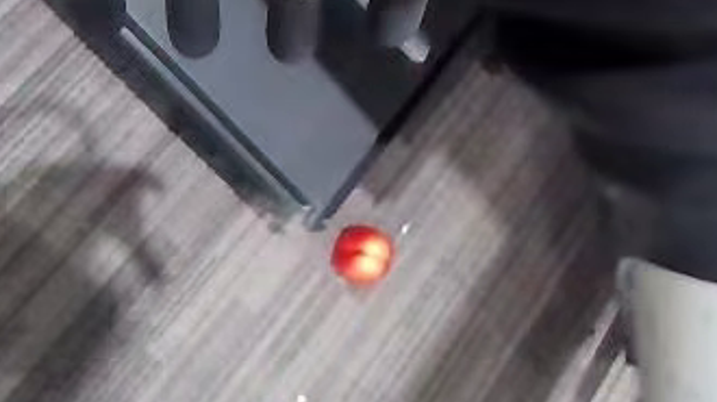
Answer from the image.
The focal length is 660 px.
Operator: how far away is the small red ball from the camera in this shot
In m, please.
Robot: 0.686 metres
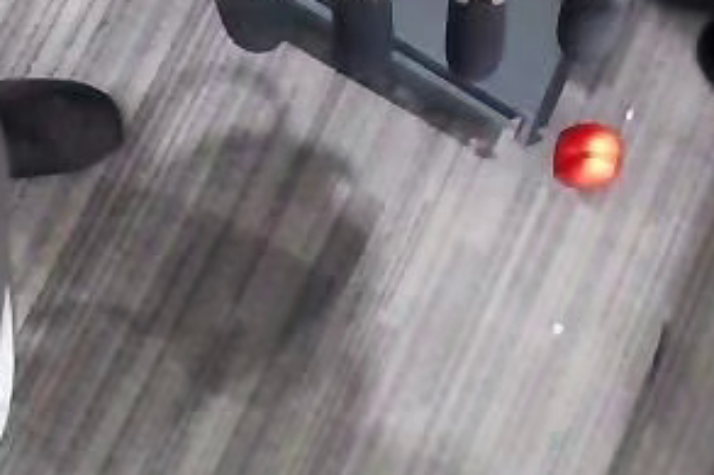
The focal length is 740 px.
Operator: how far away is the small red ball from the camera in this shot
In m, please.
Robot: 0.672 metres
